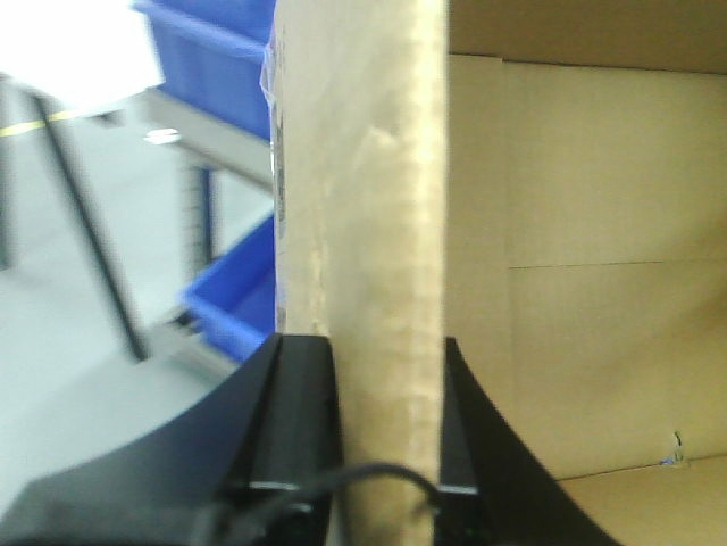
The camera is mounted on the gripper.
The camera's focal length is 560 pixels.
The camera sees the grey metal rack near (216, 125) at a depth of 87.0 centimetres.
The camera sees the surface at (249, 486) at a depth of 7.0 centimetres.
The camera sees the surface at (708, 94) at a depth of 36.0 centimetres.
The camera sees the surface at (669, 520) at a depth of 30.4 centimetres.
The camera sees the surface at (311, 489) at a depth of 7.2 centimetres.
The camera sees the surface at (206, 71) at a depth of 79.8 centimetres.
